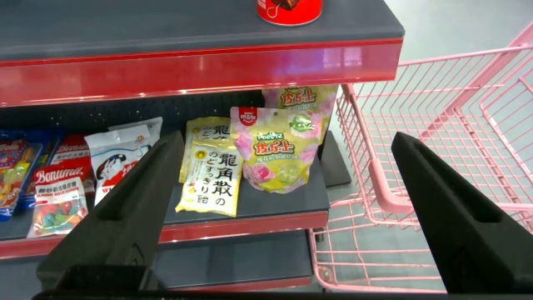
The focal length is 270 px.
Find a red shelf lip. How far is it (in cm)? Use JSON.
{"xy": [25, 247], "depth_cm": 56.4}
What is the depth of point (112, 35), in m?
0.26
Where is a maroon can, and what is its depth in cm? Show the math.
Pixel: (286, 12)
Edges: (258, 13), (321, 13)
Apparent size = 321 - 258 = 63 px
True size ≈ 6.2 cm
Distance from the camera = focal length × true size / apparent size = 270 × 6.2 / 63 = 26.6 cm
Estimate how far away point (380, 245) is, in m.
1.06
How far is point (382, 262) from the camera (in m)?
1.00
